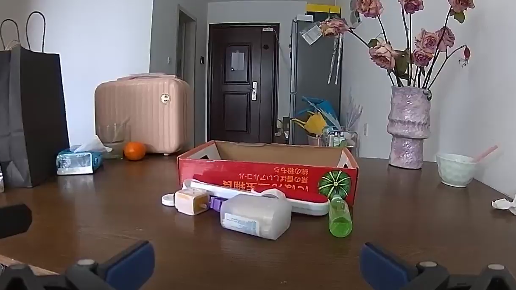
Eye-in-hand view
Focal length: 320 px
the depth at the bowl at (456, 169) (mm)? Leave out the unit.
654

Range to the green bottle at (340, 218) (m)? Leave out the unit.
0.417

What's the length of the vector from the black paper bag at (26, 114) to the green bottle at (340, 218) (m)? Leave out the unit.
0.674

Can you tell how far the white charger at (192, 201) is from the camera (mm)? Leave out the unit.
481

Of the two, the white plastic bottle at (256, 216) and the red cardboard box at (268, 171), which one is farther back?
red cardboard box

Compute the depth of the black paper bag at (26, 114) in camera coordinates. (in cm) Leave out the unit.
55.9

